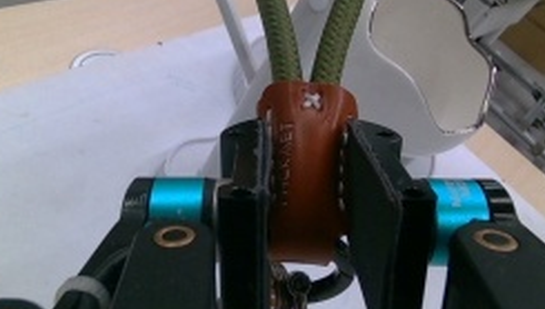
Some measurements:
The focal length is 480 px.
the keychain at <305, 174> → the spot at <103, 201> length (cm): 16
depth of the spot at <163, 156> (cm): 27
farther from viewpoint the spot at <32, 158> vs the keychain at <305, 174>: spot at <32, 158>
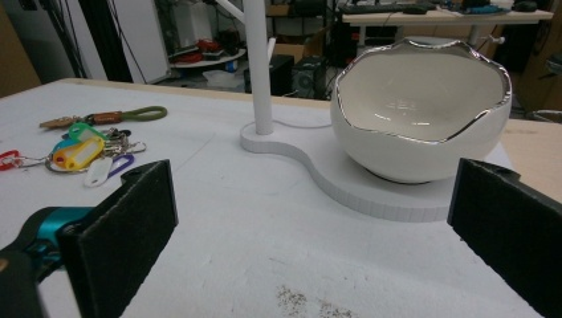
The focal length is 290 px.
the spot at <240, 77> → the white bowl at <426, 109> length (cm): 252
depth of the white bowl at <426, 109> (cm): 27
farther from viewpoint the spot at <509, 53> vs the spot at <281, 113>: spot at <509, 53>
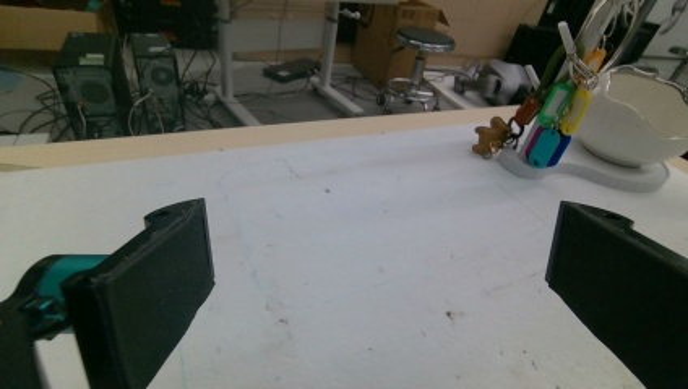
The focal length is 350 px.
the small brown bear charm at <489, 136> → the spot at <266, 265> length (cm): 32
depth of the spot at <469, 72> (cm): 254
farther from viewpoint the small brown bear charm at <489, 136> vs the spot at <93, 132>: spot at <93, 132>
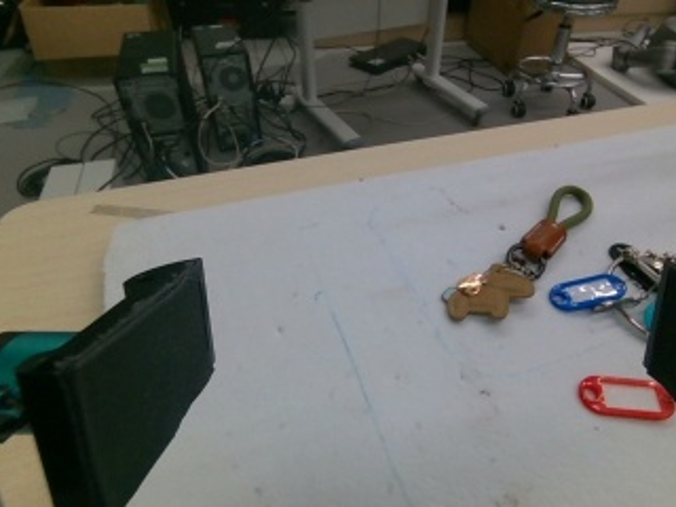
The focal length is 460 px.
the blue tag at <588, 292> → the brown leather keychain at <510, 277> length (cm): 5
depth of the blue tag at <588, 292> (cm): 28
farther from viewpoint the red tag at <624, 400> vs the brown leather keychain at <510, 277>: brown leather keychain
